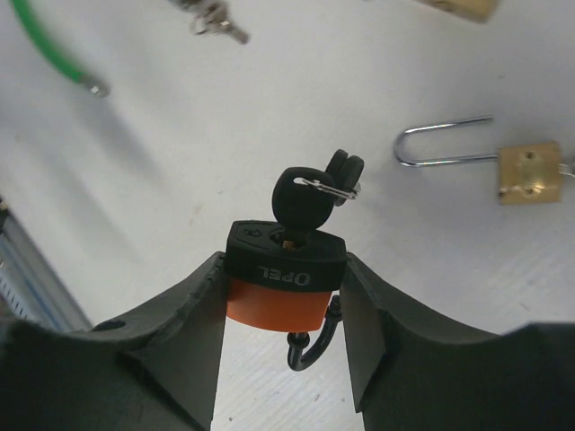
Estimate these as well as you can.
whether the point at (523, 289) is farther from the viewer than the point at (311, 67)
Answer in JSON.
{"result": false}

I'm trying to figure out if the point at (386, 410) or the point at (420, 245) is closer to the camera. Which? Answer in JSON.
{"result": "point at (386, 410)"}

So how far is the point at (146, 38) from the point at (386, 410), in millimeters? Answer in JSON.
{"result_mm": 314}

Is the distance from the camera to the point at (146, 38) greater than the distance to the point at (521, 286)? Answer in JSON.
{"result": true}

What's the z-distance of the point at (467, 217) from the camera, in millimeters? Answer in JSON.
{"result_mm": 199}

